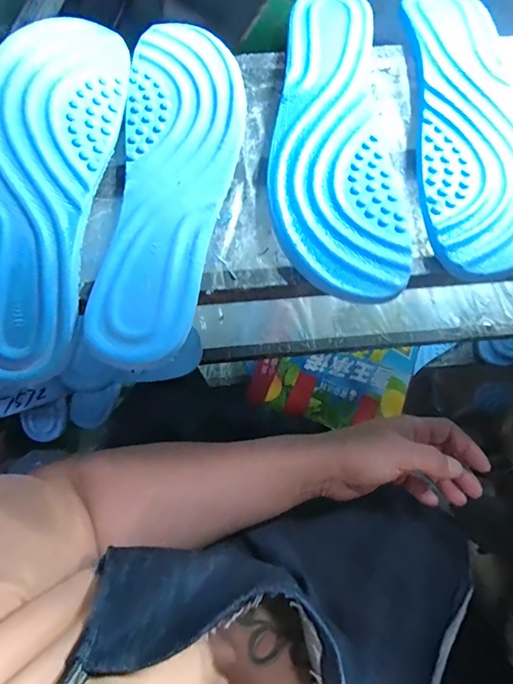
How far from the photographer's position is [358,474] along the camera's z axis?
0.330 metres

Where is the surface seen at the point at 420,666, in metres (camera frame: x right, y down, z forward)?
(0.160, 0.312, 0.409)

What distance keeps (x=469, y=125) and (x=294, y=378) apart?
34.0 cm

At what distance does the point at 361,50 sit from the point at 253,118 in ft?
0.320

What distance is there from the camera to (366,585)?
0.424 meters

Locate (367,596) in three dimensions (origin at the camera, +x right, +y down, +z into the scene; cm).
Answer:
(11.2, 25.3, 41.9)

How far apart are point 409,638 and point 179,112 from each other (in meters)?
0.514

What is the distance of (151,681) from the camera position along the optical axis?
215 mm

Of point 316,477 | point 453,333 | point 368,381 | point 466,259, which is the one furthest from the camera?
point 368,381

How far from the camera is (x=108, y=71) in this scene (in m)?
0.274

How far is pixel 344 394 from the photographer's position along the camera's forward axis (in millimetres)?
499

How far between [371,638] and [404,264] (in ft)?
1.221

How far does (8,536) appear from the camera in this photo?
0.262 m

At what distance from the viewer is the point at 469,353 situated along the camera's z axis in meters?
0.613

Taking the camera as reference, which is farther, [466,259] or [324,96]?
[324,96]

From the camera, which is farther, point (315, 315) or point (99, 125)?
point (315, 315)

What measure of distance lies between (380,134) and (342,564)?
406 mm

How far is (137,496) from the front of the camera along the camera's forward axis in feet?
1.063

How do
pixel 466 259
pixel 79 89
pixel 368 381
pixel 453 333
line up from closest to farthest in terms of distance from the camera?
pixel 466 259 < pixel 79 89 < pixel 453 333 < pixel 368 381

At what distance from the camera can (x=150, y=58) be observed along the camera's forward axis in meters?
0.279

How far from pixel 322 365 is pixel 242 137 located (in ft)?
1.017

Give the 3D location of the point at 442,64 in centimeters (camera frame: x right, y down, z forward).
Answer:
(13.8, -20.6, 27.2)

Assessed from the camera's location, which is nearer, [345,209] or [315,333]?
[345,209]
